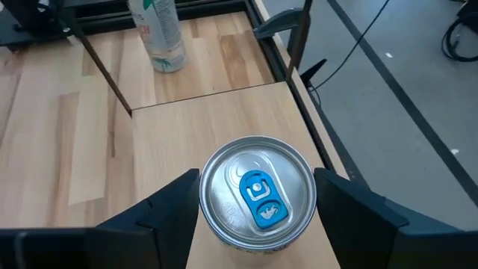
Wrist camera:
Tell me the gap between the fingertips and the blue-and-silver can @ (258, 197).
0.9 cm
